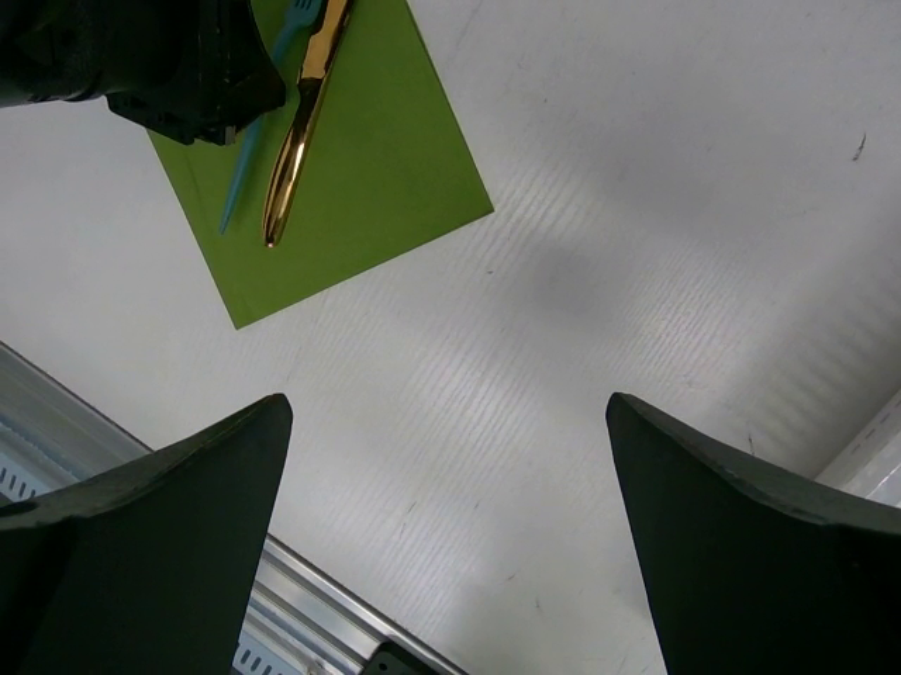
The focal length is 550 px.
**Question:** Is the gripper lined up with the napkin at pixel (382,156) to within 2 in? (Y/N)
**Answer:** N

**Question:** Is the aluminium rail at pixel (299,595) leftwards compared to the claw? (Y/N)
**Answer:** Y

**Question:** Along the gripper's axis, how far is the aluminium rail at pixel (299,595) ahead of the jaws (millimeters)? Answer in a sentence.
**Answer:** For the fingertips to be even with the aluminium rail at pixel (299,595), the arm must advance 36 mm.

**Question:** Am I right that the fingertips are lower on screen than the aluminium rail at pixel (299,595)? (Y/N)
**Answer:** N.

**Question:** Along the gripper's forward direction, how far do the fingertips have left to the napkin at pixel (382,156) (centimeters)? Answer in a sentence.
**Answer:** For the fingertips to be even with the napkin at pixel (382,156), the arm must advance 22.0 cm.

